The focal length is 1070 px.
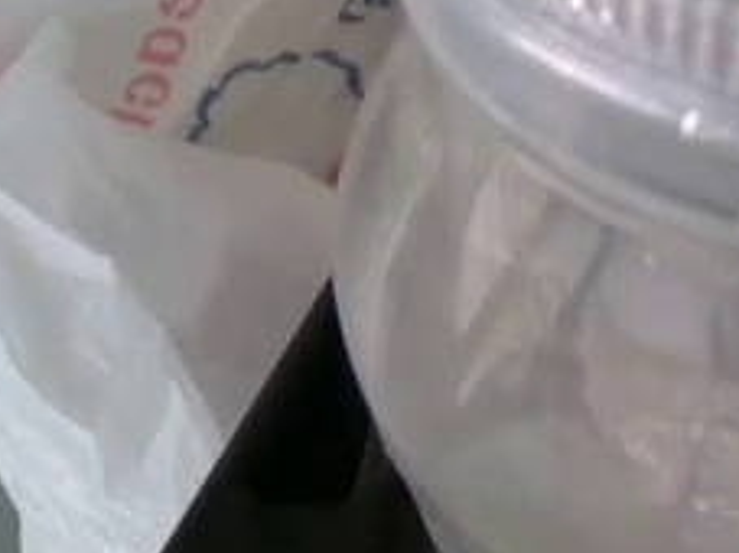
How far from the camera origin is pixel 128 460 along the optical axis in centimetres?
17.2

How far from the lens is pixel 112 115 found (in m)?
0.242

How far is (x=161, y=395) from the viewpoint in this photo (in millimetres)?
180

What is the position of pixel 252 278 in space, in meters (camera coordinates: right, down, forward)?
(-0.024, 0.000, 0.241)

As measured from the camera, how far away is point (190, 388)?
0.186 metres

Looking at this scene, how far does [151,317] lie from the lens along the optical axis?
19.5cm

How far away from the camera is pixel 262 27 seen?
28.8cm

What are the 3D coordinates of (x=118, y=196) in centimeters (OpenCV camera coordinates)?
(-4.7, -1.6, 22.4)

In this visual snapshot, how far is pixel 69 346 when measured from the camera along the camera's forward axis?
184 mm

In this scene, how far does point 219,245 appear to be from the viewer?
0.240 meters

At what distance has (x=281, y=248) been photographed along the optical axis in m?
0.251
